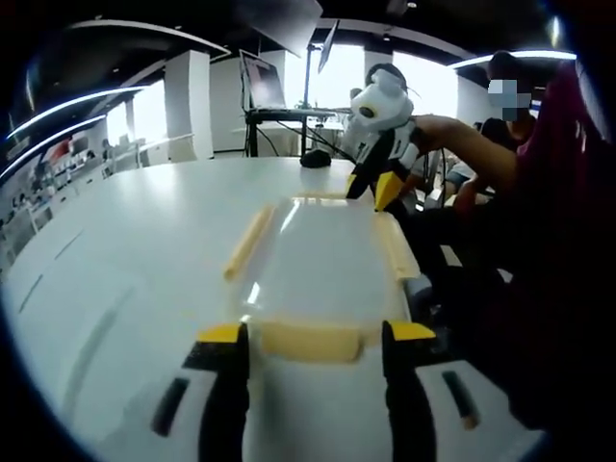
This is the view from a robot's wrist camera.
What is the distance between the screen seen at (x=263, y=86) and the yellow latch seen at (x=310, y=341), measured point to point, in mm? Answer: 828 mm
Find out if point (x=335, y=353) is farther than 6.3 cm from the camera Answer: yes
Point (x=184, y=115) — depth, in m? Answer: 2.917 m
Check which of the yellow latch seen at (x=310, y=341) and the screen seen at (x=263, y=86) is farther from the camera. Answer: the screen
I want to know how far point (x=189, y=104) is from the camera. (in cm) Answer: 280.3 cm
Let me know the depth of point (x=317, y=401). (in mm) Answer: 86 mm
